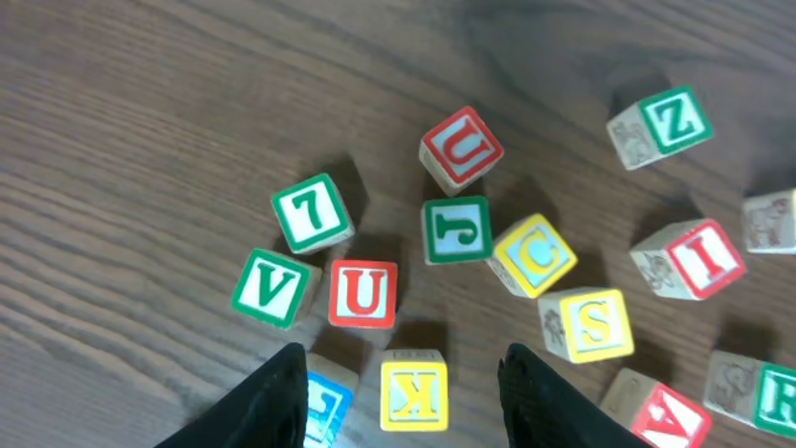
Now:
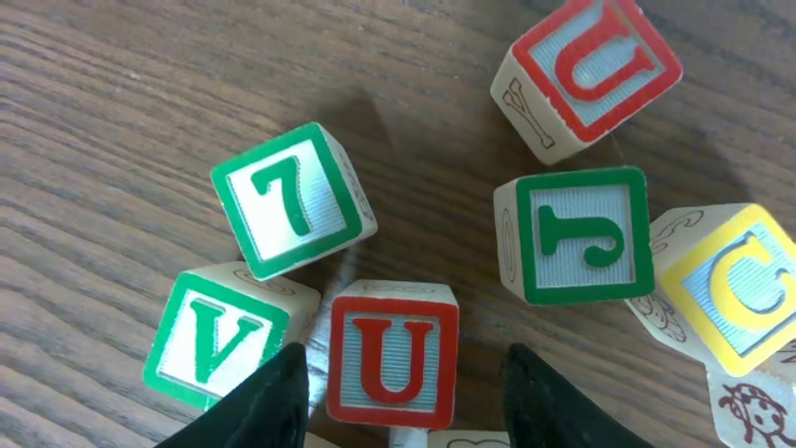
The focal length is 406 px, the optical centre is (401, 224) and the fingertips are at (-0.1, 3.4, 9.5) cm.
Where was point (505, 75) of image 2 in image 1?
[423, 149]
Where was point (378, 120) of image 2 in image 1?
[356, 171]
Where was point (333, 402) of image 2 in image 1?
[333, 313]
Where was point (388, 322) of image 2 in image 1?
[361, 272]
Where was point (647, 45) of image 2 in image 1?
[486, 138]
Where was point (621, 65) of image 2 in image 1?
[474, 147]
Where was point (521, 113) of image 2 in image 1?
[431, 169]
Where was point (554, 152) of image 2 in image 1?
[449, 189]
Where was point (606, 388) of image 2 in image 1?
[486, 324]
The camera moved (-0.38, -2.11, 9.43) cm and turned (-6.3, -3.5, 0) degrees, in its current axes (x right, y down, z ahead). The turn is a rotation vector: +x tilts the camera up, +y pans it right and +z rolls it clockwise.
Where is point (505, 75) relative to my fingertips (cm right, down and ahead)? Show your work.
Match in image 1: (423, 149)
Lens distortion: small
Corrected for the turn = (423, 149) rotated by (6.3, 3.5, 0) degrees = (449, 101)
Parallax in x = 449 - 505 = -56 px
Pixels from centre = 449 - 401 = 48 px
Depth = (focal length * move right - pixels from centre * move ahead) / parallax = (406 * (-0.38) - 48 * 9.43) / (-56) = (-154.28 - 452.64) / (-56) = -606.92 / (-56) = 10.8 cm
Right of the camera = (x - centre x) * depth / focal length = (505 - 401) * 10.8 / 406 = 2.8 cm
Down from the camera = (y - centre y) * depth / focal length = (75 - 224) * 10.8 / 406 = -4.0 cm
From the fingertips = (right, down, depth) - fingertips = (2.8, -4.0, 10.8) - (-0.1, 3.4, 9.5) = (2.9, -7.4, 1.3) cm
Between the fingers? no
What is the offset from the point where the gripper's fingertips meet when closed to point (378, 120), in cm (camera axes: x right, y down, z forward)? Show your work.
Match in image 1: (356, 171)
Lens distortion: small
Corrected for the turn = (356, 171) rotated by (6.3, 3.5, 0) degrees = (380, 125)
Parallax in y = 125 - 120 = 5 px, too small to triangulate
Estimated depth ≈ 12.5 cm
Right of the camera = (x - centre x) * depth / focal length = (378 - 401) * 12.5 / 406 = -0.7 cm
Down from the camera = (y - centre y) * depth / focal length = (120 - 224) * 12.5 / 406 = -3.2 cm
From the fingertips = (right, down, depth) - fingertips = (-0.7, -3.2, 12.5) - (-0.1, 3.4, 9.5) = (-0.6, -6.6, 3.0) cm
Between the fingers? no
